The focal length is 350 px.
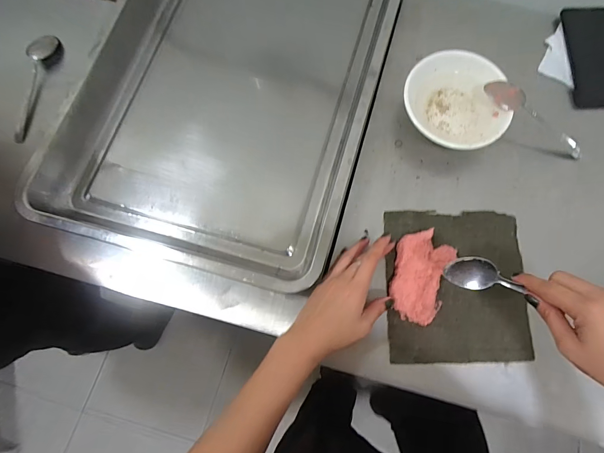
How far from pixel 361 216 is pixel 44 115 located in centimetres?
49.3

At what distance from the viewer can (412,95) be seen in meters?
0.460

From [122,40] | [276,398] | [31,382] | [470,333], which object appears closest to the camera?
[276,398]

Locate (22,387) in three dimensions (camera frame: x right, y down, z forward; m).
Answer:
(-0.874, 0.513, 1.215)

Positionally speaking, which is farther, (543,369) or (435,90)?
(435,90)

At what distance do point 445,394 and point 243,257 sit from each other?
1.014 ft

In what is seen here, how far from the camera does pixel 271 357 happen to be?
0.359 m

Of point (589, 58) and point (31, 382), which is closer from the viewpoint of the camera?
point (589, 58)

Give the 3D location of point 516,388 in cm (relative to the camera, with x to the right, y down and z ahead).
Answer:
(26.3, 19.8, 39.7)

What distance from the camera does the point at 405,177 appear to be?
0.475 m

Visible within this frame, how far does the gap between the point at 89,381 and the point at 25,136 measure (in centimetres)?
98.2

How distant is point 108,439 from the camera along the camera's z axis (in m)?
1.236

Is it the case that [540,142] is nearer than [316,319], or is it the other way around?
[316,319]

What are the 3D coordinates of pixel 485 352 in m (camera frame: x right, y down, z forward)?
(0.230, 0.157, 0.409)

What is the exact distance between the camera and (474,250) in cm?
43.9

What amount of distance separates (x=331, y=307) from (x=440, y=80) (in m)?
0.357

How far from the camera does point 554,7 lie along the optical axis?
21.24 inches

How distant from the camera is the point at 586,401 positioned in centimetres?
38.2

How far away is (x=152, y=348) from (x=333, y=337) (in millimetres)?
1075

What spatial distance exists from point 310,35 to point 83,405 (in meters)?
1.310

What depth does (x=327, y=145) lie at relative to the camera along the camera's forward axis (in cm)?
49.8

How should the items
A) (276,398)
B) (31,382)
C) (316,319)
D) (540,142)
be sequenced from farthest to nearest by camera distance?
(31,382)
(540,142)
(316,319)
(276,398)

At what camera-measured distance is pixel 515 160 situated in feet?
1.535
